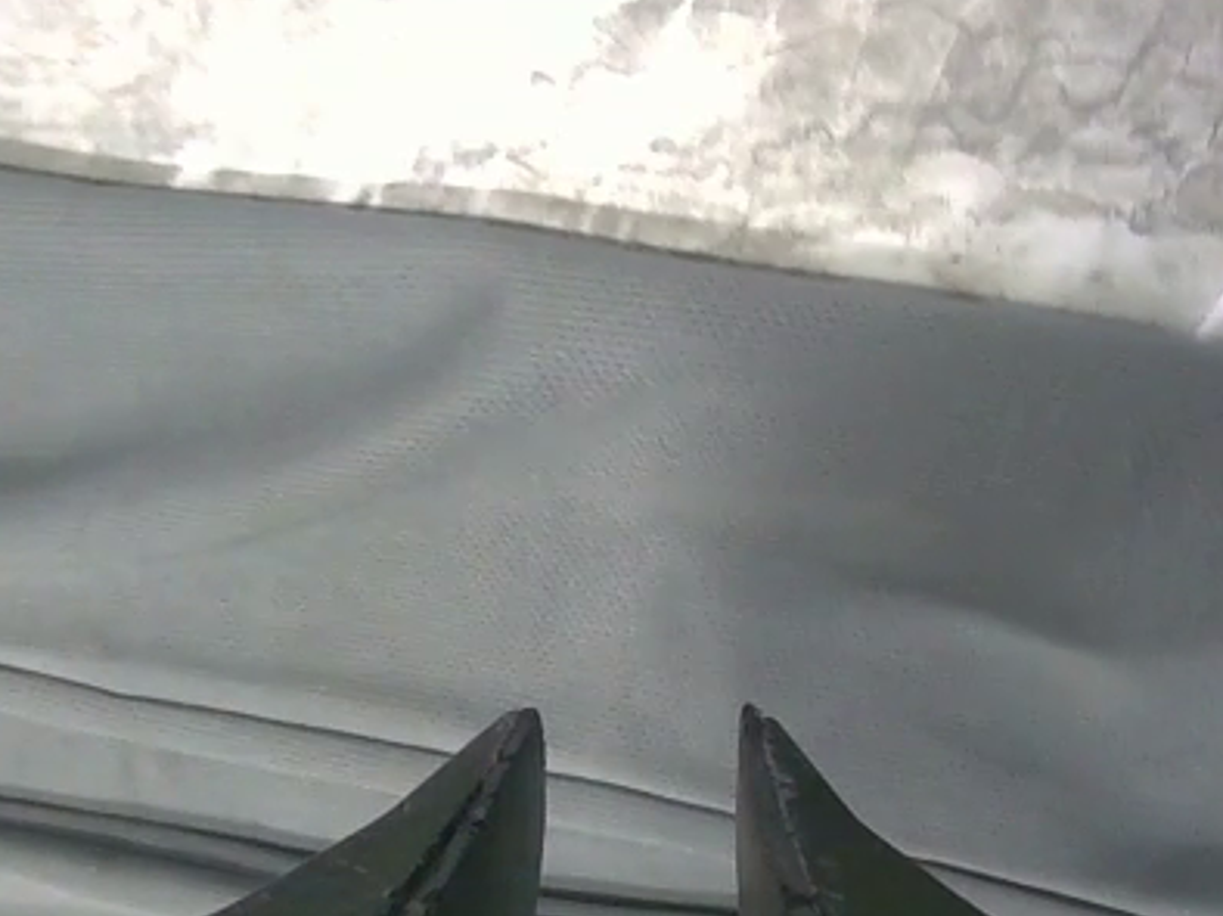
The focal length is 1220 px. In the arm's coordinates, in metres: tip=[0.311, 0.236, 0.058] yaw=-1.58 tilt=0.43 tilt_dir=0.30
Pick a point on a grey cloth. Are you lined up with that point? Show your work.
Grey cloth: at (113, 523)
Where the gripper would land: (688, 584)
Gap right in the image ≈ -0.093 m
Gap up in the image ≈ 0.006 m
Image right, in the arm's axes = (cos(yaw), sin(yaw)) = (cos(-1.58), sin(-1.58)) = (-0.009, -1.000)
Image up, in the arm's axes = (-sin(yaw), cos(yaw)) = (1.000, -0.009)
Move = gap right × image right + gap up × image up = -0.093 × (-0.009, -1.000) + 0.006 × (1.000, -0.009) = (0.007, 0.093) m
New position = tip + move = (0.311, 0.236) + (0.007, 0.093) = (0.318, 0.329) m
Distance to move = √(0.007² + 0.093²) = 0.093 m
Lined up (within 0.02 m)? 0.093 ≥ 0.02, so no
